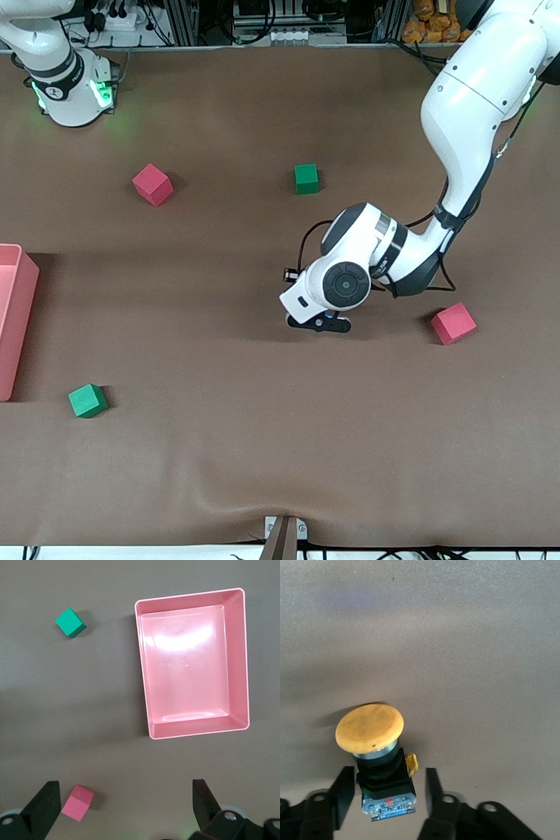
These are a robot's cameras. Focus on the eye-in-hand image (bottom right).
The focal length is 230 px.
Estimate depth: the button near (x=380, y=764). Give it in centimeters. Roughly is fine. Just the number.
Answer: 13
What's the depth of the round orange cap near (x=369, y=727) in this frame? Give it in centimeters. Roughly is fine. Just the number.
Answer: 12
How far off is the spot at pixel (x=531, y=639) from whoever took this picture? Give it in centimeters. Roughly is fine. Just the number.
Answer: 14
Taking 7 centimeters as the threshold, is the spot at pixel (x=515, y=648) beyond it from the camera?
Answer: Yes
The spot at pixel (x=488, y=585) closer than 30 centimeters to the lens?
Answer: Yes
